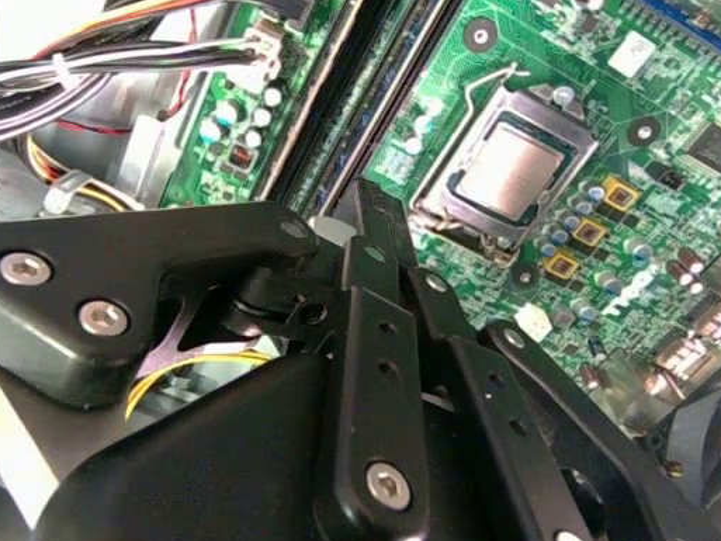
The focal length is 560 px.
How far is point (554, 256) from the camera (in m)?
0.235
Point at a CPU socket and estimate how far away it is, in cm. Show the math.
Position in the image: (512, 158)
Edge pixels: (452, 141), (560, 195)
Span in the image = √((560 - 452)² + (195 - 141)²) = 121 px
Actual span ≈ 4.9 cm
Distance from the camera = focal length × actual span / span in the image = 560 × 4.9 / 121 = 22.7 cm
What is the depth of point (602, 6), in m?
0.190
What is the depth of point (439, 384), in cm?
10.2
